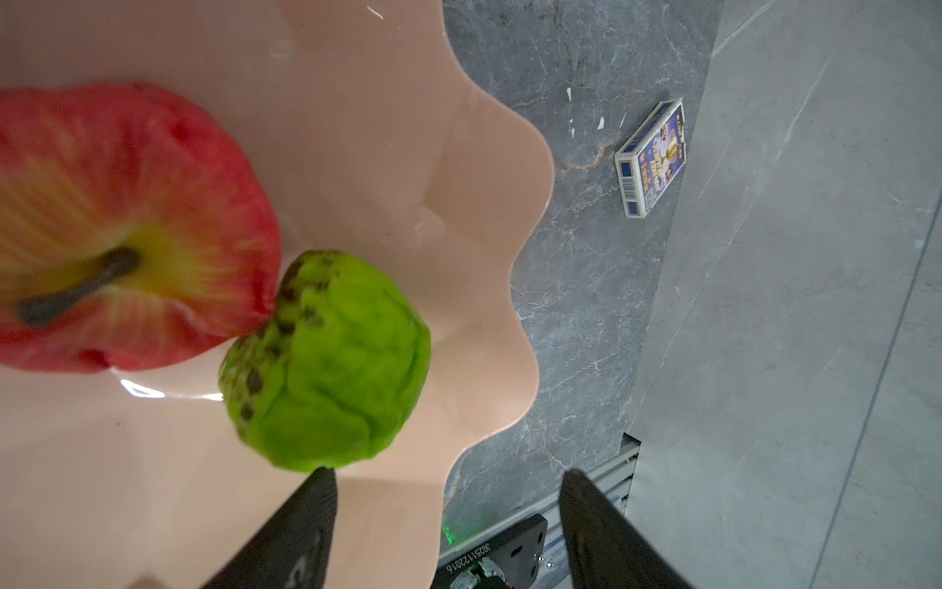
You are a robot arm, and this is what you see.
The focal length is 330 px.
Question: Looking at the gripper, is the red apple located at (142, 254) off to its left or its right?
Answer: Left.

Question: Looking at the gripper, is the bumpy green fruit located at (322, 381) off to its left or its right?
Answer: Left.

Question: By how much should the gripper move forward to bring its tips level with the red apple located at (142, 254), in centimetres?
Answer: Approximately 0.8cm.

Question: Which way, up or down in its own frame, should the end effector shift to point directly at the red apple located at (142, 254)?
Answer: Up.

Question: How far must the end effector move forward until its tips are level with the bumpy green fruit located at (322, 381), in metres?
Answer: Approximately 0.014m.

